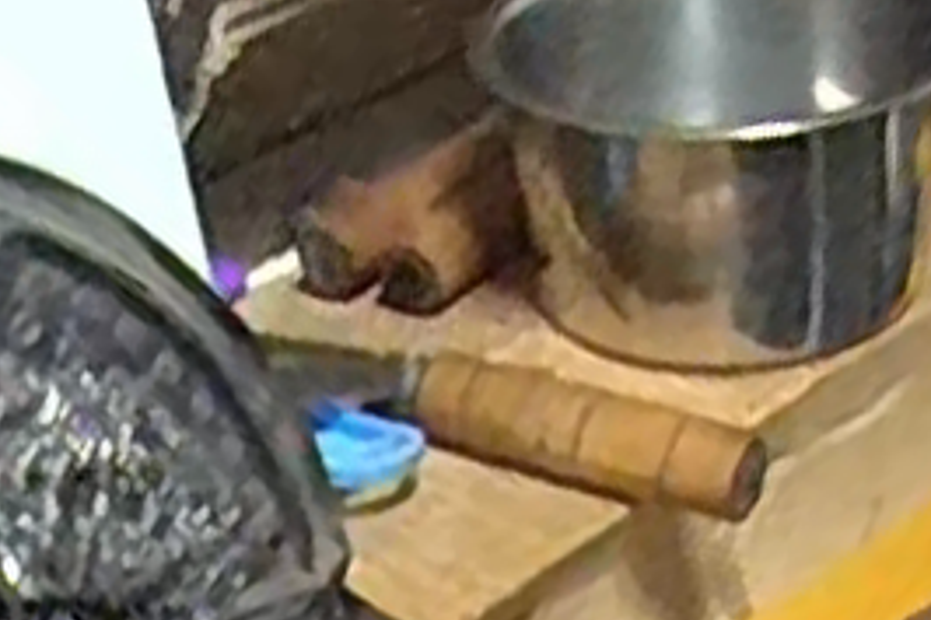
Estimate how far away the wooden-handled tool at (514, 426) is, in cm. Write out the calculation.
Edge pixels: (259, 341), (762, 489)
Real size across the line of sight ≈ 13.4 cm
Size in the image = √((762 - 259)² + (489 - 341)²) = 524 px
Focal length ≈ 2170 px
Depth = focal length · real size / size in the image = 2170 · 13.4 / 524 = 55.5 cm
